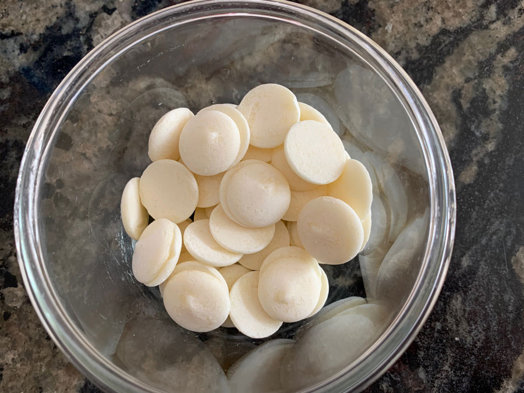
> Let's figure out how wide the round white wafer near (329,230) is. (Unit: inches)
Close to 1.1 inches.
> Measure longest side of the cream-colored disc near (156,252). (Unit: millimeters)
close to 27 millimeters
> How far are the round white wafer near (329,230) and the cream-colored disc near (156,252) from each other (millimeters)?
About 69 millimeters.
